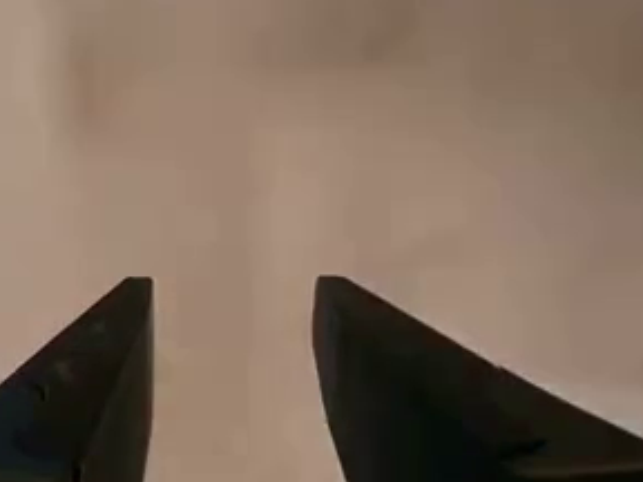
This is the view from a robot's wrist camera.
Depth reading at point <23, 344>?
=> Around 19.3 centimeters
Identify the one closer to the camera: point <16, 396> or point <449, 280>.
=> Point <16, 396>
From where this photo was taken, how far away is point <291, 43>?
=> Around 14.2 centimeters
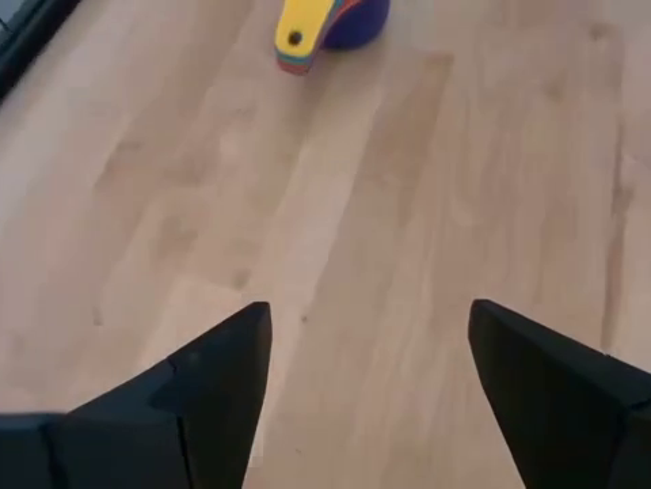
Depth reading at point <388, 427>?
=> Around 26.5 centimeters
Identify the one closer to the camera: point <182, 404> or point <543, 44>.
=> Point <182, 404>
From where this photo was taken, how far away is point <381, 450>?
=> Around 26.0 centimeters
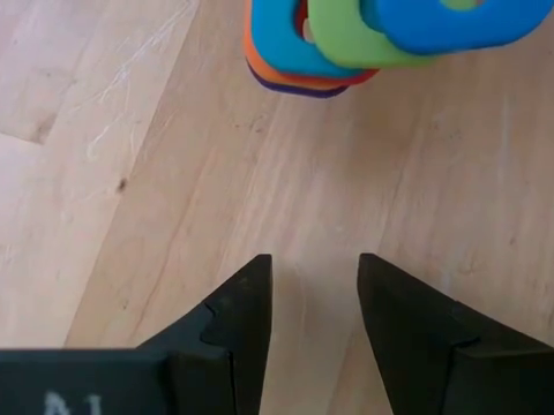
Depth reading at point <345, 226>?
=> Around 11.4 centimeters
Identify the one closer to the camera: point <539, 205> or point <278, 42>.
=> Point <278, 42>
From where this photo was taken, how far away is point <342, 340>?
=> Around 10.7 centimeters
